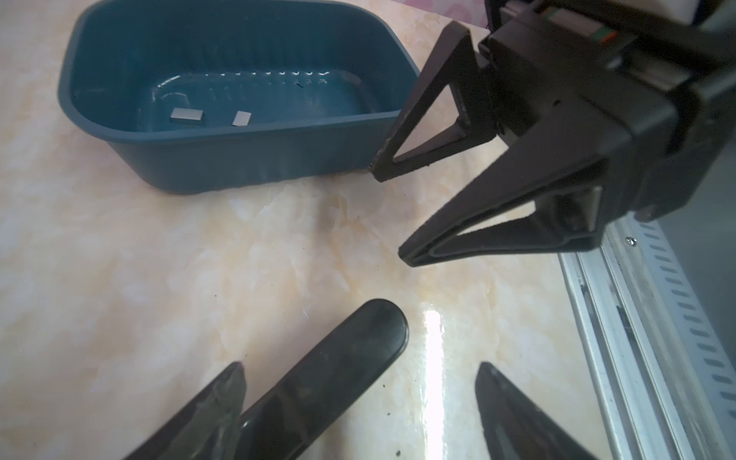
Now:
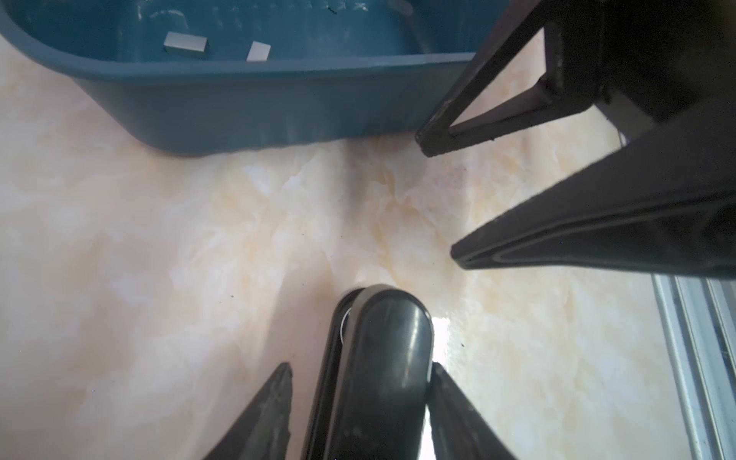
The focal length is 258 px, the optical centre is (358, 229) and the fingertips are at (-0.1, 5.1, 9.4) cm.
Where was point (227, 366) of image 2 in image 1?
[210, 348]
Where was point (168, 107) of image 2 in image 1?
[173, 159]
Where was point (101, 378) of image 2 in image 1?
[111, 359]
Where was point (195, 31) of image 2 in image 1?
[194, 106]
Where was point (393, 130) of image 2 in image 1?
[344, 168]
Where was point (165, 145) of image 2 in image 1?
[169, 187]
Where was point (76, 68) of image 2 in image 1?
[109, 136]
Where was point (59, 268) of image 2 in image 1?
[83, 280]
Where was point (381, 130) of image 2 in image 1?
[336, 169]
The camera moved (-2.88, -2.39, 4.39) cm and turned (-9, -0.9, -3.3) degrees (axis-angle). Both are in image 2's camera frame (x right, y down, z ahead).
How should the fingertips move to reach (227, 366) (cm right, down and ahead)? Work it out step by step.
Match in image 1: (210, 348)
Lens distortion: small
With the camera's turn undone = (210, 348) rotated by (9, 0.9, 3.3) degrees = (218, 293)
Parallax in y = 293 - 366 = -73 px
Pixels from centre = 293 - 229 = 64 px
Depth = (focal length * move down - pixels from centre * move ahead) / parallax = (258 * (-2.39) - 64 * 4.39) / (-73) = (-616.62 - 280.96) / (-73) = -897.58 / (-73) = 12.3 cm
Right of the camera ≈ -6.2 cm
Down from the camera ≈ 6.1 cm
From the fingertips = (right, down, depth) - fingertips = (-6.2, 6.1, 12.3) - (-0.1, 5.1, 9.4) = (-6.1, 1.0, 2.9) cm
Is that point where the fingertips would close? no
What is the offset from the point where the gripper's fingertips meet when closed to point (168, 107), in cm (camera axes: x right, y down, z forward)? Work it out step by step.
Match in image 1: (173, 159)
Lens distortion: small
With the camera's turn undone = (173, 159) rotated by (9, 0.9, 3.3) degrees = (174, 103)
Parallax in x = 174 - 168 = 6 px, too small to triangulate
Depth by eye ≈ 10.9 cm
Right of the camera ≈ -8.0 cm
Down from the camera ≈ -4.8 cm
From the fingertips = (right, down, depth) - fingertips = (-8.0, -4.8, 10.9) - (-0.1, 5.1, 9.4) = (-7.9, -9.9, 1.5) cm
Is that point where the fingertips would close? no
